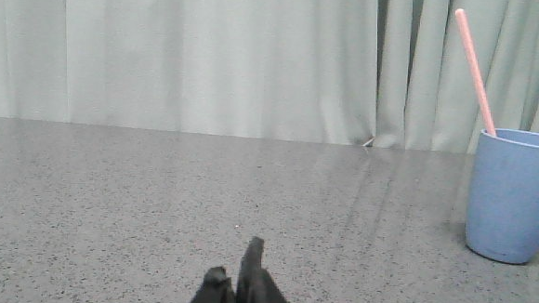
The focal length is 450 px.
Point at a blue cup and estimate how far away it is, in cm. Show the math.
Pixel: (503, 212)
Edge pixels: (502, 129), (502, 261)
Size in pixels = 261 - 129 = 132 px
True size ≈ 11.9 cm
Depth = focal length × true size / size in pixels = 450 × 11.9 / 132 = 40.6 cm
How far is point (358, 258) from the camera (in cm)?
38.0
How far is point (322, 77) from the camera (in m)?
0.764
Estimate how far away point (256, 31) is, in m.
0.731
